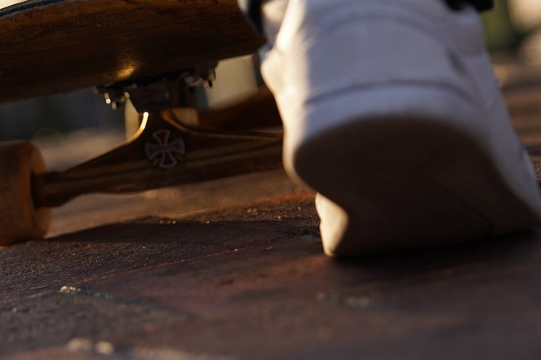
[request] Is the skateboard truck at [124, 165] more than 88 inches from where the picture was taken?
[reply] Nope
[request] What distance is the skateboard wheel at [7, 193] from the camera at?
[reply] 34.9 inches
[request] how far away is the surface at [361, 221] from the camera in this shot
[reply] 24.9 inches
